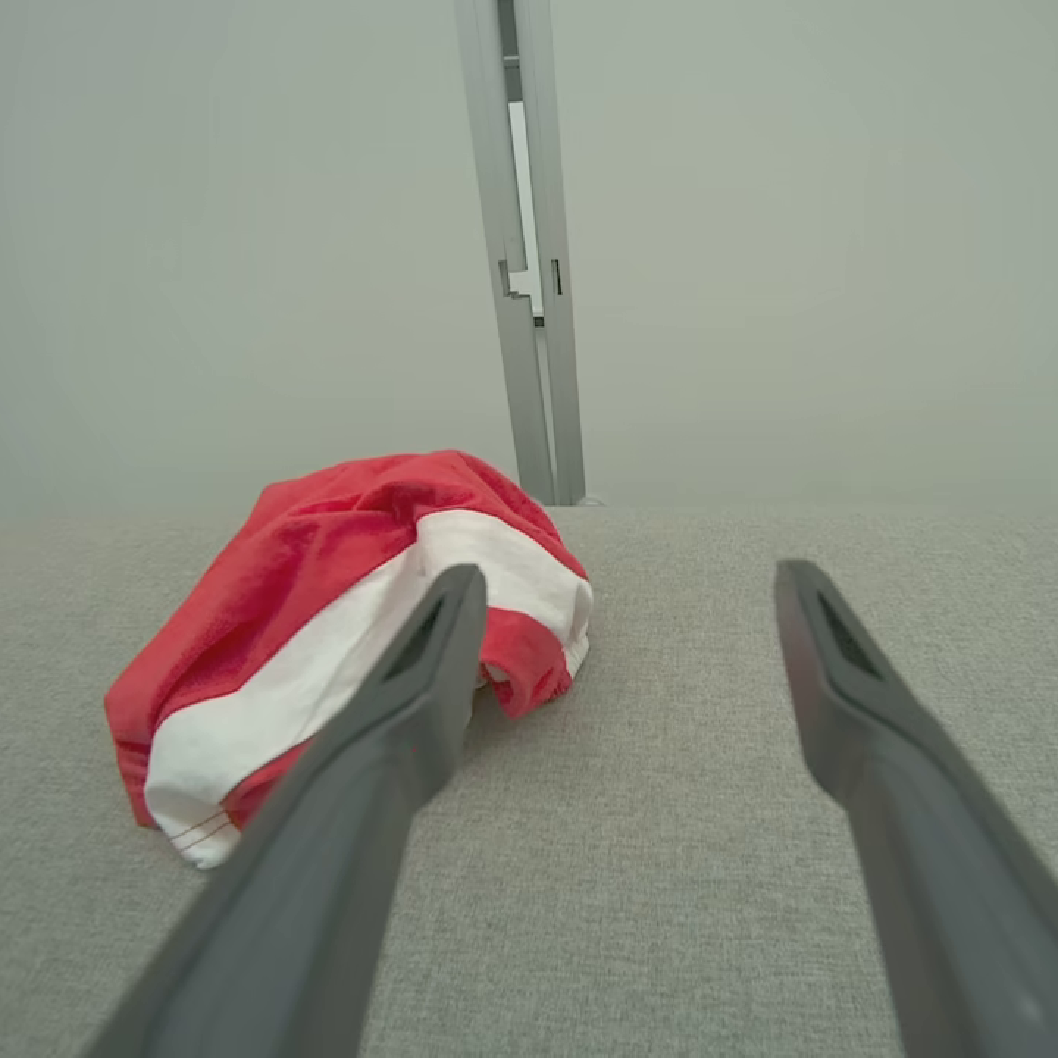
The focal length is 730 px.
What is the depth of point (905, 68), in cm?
61.0
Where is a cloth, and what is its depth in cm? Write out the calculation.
Location: (260, 656)
Opposite edges: (114, 738), (551, 525)
Size in the image = sqrt((551 - 114)^2 + (738 - 525)^2) = 486 px
True size: about 17.6 cm
Distance = focal length * true size / size in the image = 730 * 17.6 / 486 = 26.4 cm
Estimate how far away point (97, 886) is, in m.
0.248
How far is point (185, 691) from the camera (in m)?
0.250
